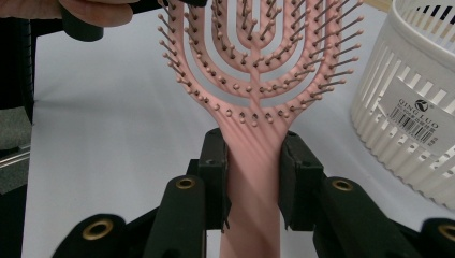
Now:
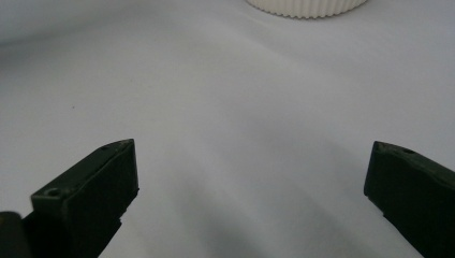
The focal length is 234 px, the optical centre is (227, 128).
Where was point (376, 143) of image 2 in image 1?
on the gripper
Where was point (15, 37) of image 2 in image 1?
[85, 90]
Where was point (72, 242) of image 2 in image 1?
on the gripper
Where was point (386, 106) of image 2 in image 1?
out of view
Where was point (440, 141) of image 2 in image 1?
out of view
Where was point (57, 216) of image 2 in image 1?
on the gripper
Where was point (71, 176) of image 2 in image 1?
on the gripper
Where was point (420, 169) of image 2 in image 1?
on the gripper
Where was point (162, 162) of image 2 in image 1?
out of view
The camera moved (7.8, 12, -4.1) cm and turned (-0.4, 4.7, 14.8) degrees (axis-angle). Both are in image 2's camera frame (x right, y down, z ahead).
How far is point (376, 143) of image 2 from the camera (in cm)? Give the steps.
In image 1: it moves with the camera, so can't triangulate
Depth by eye: about 8.4 cm
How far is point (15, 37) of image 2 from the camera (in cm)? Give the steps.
In image 1: (85, 90)
Lens distortion: small
Without the rotation = (85, 90) rotated by (0.4, -4.7, -14.8) degrees = (52, 128)
Shift in y = 128 - 37 = 91 px
Pixels from centre = 128 - 128 = 0 px
Depth = (focal length * move down - pixels from centre * move ahead) / shift = (234 * 12 - 0 * (-4.1)) / 91 = (2808 - 0) / 91 = 2808 / 91 = 30.9 cm
